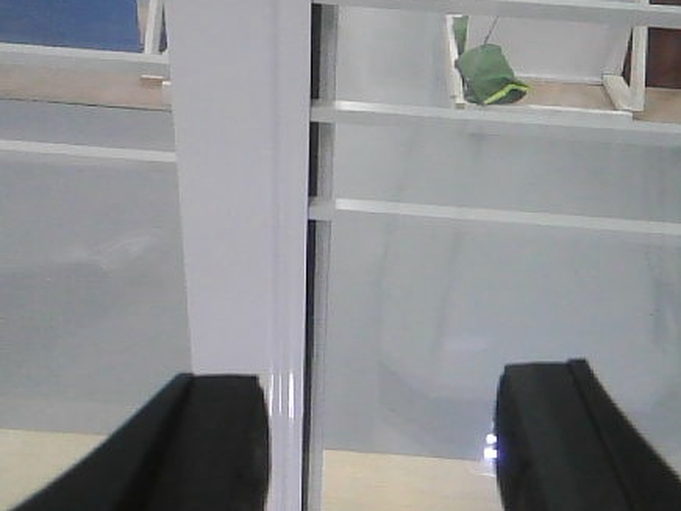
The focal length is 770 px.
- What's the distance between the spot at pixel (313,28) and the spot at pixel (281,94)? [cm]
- 4.3cm
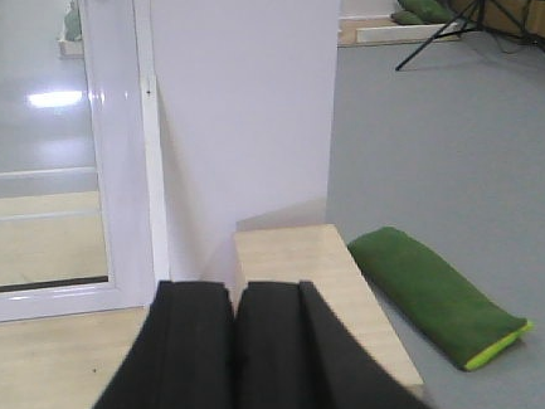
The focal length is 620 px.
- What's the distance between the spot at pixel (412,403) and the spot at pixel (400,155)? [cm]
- 228.5cm
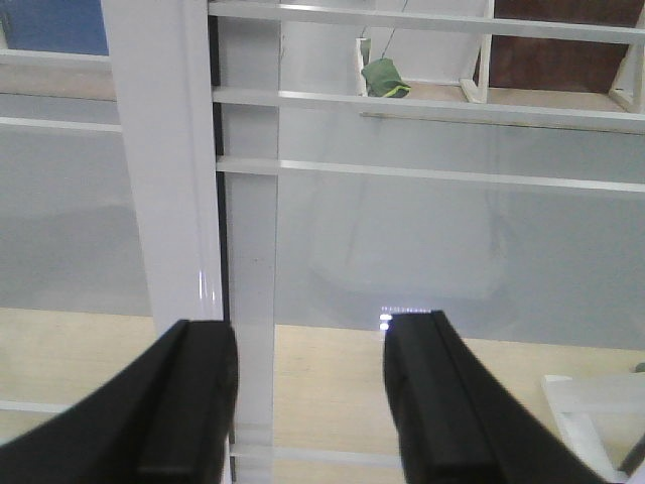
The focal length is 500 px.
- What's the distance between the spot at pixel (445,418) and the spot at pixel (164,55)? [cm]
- 36.6cm
